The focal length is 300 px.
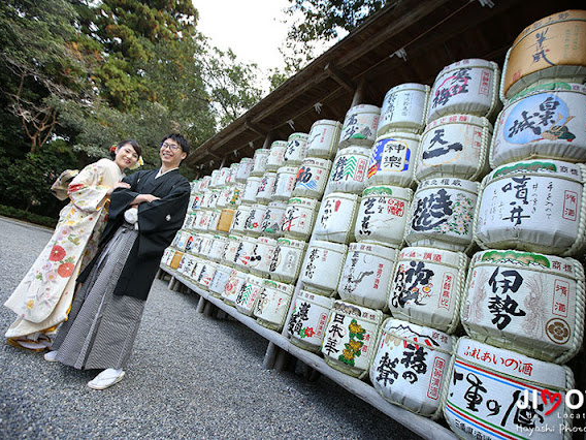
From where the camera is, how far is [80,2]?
690 inches

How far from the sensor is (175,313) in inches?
200

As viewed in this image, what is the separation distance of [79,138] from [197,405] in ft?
48.1

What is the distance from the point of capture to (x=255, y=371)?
3457 mm

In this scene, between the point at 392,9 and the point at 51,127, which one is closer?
the point at 392,9

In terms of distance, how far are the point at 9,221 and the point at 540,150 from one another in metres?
16.0

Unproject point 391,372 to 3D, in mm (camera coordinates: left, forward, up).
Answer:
(-750, 2239, -1156)

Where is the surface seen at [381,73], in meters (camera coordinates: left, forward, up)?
(-1.25, 4.16, 2.06)

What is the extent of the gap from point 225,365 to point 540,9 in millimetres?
5003

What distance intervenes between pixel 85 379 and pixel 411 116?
3.90 metres

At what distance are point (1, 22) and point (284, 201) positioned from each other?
593 inches

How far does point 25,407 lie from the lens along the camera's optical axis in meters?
1.80

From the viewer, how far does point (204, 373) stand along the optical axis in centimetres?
304

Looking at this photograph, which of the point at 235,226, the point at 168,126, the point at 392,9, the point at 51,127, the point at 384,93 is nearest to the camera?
the point at 392,9

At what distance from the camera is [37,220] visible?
1426 cm

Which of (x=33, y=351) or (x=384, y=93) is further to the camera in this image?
(x=384, y=93)

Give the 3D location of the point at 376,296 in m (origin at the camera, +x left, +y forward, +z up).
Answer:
(-0.77, 2.74, -0.71)

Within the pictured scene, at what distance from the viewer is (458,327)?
2.36 metres

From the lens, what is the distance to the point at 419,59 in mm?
3933

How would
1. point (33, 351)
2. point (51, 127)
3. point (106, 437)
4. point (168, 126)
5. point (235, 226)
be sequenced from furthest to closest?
point (51, 127) > point (168, 126) > point (235, 226) > point (33, 351) > point (106, 437)

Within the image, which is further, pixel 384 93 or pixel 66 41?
pixel 66 41

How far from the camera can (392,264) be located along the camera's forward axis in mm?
2813

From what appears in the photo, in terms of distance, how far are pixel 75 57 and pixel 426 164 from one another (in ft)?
55.8
